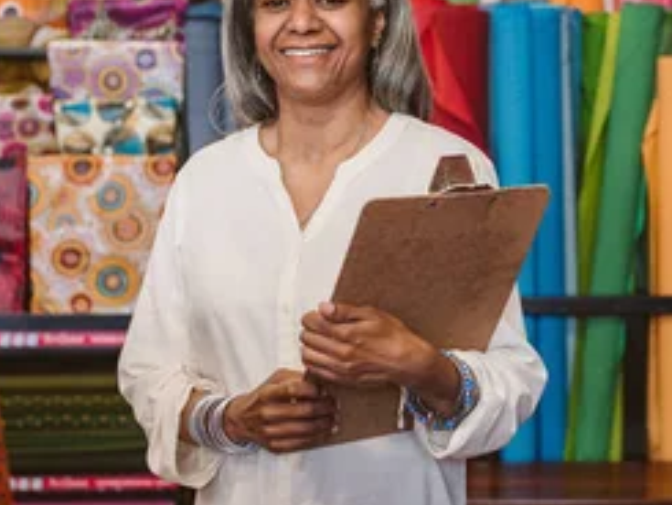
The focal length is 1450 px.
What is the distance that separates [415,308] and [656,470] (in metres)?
2.06

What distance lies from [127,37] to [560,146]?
135 cm

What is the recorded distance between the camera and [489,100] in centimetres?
360

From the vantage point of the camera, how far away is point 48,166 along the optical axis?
390 centimetres

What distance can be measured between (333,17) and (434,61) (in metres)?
1.63

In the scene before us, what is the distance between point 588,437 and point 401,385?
6.69ft

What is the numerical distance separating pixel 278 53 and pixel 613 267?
1.87 metres

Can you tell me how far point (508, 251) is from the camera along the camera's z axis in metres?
1.65

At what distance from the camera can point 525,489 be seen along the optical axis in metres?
3.38

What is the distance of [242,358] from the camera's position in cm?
192

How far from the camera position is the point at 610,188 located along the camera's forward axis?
3.61 meters

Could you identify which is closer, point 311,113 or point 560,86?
point 311,113

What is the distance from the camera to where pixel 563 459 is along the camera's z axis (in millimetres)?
3670

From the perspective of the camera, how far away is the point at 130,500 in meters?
3.86

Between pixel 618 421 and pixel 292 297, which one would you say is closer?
pixel 292 297

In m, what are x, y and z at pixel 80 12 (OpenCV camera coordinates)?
(-0.72, -0.68, 4.19)

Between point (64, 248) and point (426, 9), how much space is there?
1168mm

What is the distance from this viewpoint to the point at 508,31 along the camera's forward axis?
11.6 ft

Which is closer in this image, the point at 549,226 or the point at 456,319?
the point at 456,319

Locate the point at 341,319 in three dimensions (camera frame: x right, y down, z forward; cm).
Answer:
(1, 7, 161)

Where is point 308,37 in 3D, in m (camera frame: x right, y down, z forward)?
(-0.03, -0.28, 1.91)
